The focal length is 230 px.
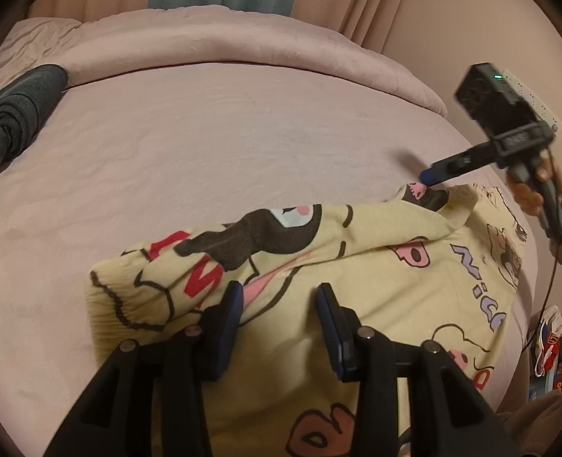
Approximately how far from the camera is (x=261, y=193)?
165 millimetres

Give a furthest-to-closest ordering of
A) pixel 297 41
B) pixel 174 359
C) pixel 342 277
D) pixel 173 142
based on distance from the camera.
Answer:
pixel 297 41, pixel 173 142, pixel 342 277, pixel 174 359

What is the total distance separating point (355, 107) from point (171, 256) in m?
0.334

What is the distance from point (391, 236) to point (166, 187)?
167 mm

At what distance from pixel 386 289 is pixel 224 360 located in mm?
117

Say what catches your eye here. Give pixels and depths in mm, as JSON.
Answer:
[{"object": "pink bed", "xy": [245, 138], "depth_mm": 199}]

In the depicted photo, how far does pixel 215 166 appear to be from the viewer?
172 millimetres

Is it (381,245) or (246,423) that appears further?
(381,245)

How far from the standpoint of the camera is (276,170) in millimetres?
184

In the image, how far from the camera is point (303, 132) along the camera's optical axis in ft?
0.731

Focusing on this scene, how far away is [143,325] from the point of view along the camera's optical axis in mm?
93

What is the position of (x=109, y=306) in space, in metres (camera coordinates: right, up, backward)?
(-0.086, -0.039, -0.085)

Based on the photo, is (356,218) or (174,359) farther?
(356,218)

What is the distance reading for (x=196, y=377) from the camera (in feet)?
0.195

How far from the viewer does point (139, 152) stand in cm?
16.0

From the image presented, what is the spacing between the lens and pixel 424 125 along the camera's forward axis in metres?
0.394

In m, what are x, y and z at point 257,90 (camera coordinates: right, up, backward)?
(-0.030, 0.180, -0.257)

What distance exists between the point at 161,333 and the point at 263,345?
0.054 metres
